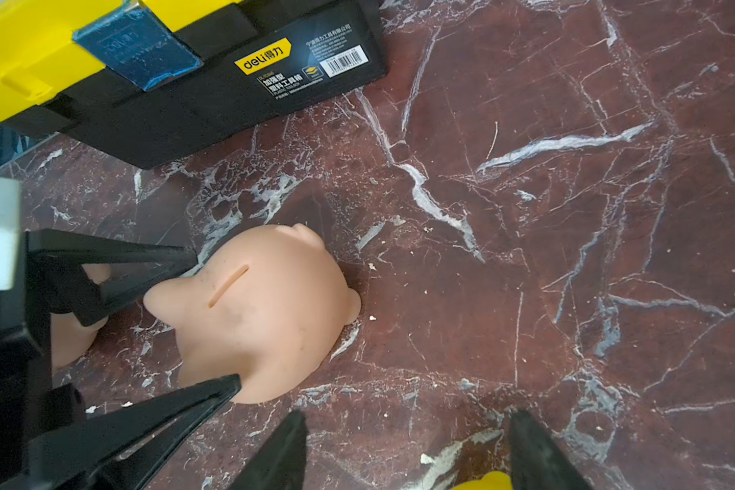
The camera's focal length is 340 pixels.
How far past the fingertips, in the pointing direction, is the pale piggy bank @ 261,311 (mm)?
101 mm
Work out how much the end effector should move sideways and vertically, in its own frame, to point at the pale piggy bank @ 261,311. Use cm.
8.7 cm to the left, then 4.4 cm down
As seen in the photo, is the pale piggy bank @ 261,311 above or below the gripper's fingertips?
above
